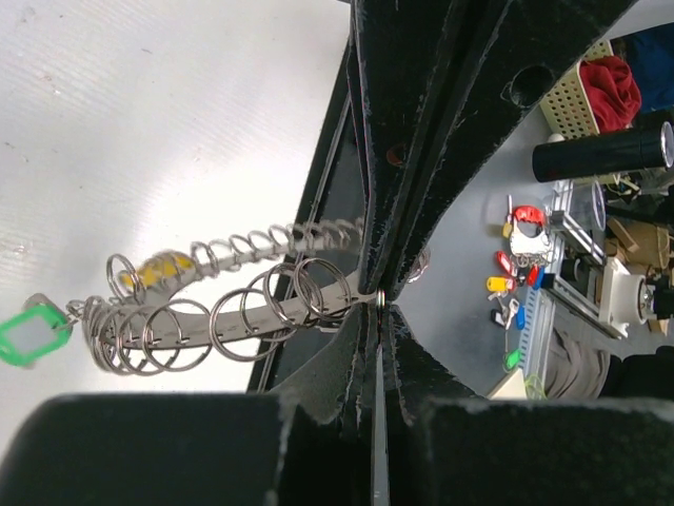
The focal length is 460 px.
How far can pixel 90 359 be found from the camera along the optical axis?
333 millimetres

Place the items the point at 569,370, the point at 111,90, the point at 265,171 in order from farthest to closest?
the point at 569,370, the point at 265,171, the point at 111,90

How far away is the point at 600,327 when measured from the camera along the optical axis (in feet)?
3.18

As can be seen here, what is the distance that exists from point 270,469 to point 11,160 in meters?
0.35

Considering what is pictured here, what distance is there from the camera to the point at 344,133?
49.2cm

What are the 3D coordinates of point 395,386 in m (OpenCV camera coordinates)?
(0.010, 0.024, 0.080)

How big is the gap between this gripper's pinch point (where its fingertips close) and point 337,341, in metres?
0.04

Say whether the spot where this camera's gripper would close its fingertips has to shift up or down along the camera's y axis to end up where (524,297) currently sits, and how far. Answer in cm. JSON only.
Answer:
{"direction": "down", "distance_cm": 5.7}

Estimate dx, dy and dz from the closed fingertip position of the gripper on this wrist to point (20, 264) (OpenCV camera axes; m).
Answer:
(-0.213, -0.013, 0.160)

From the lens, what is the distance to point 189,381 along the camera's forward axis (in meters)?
0.38

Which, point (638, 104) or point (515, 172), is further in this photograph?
point (638, 104)

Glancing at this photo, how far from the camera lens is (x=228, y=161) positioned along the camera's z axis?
401mm

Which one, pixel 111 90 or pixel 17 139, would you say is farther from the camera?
pixel 111 90

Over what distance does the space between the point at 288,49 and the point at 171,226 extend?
0.20m

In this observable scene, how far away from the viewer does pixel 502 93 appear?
0.297 feet

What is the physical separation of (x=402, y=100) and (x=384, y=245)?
42 millimetres

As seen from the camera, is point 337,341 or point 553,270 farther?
point 553,270

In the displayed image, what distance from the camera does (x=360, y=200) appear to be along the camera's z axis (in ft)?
1.66

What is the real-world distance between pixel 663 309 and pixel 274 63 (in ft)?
3.19

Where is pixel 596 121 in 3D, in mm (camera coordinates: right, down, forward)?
(466, -236, 776)

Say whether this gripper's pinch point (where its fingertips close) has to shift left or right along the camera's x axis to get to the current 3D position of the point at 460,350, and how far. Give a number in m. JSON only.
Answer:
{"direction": "right", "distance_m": 0.161}

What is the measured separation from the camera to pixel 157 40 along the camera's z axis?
36.4cm

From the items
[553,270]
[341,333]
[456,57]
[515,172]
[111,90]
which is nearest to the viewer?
[456,57]

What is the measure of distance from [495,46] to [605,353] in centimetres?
113.5

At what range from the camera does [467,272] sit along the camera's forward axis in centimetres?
64.0

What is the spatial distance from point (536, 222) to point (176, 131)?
623mm

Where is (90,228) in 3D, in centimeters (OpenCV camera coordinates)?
(-17.0, -1.7, 33.4)
